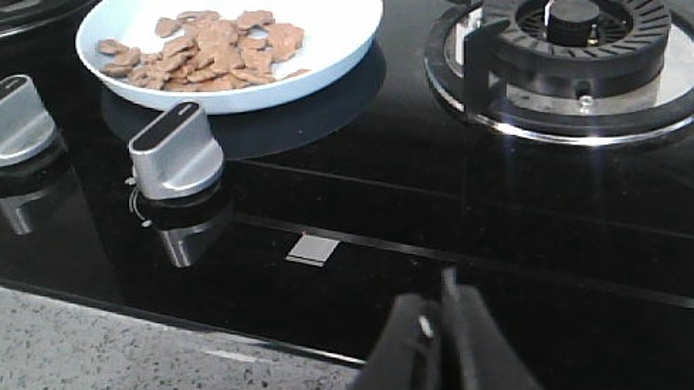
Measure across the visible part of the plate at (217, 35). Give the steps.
Physical size ≈ 17.9 cm
Endpoints: (80, 57), (380, 11)
Apparent size = √((380 − 80)² + (57 − 11)²) = 304 px
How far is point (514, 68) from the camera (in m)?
0.390
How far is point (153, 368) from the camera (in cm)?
26.9
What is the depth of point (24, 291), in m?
0.300
